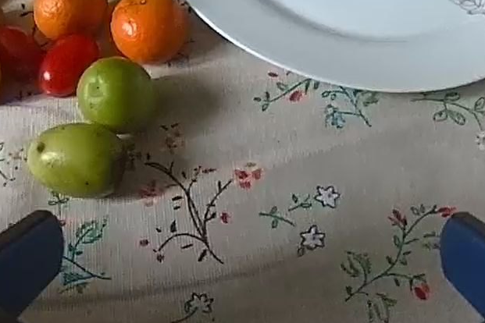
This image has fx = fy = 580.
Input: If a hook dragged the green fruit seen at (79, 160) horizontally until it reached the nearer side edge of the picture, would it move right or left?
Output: left
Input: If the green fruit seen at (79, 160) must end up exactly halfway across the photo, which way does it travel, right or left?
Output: right
